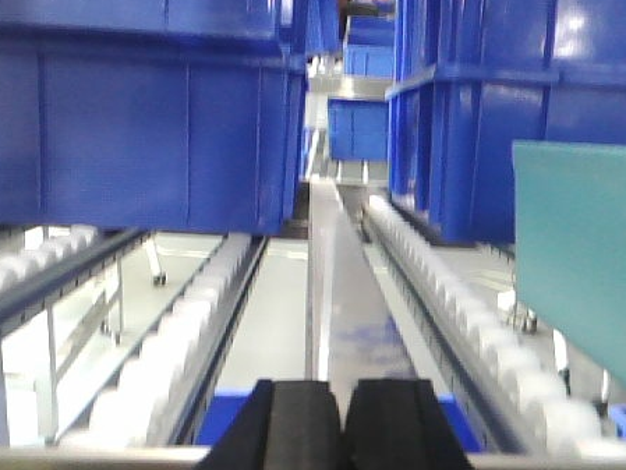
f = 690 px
(1) What depth does the camera see the spot at <62, 168> at in metres? Number only.
Solution: 0.657
(2) If you measured from the camera, would the spot at <215, 363> or the spot at <421, 92> be closer?
Solution: spot at <215, 363>
(3) What's the camera's distance to the spot at <88, 221> in metres? Number only.
Solution: 0.673
(4) Need depth of the spot at <577, 235> from the camera. Report lengths in metres. Number only.
Solution: 0.377
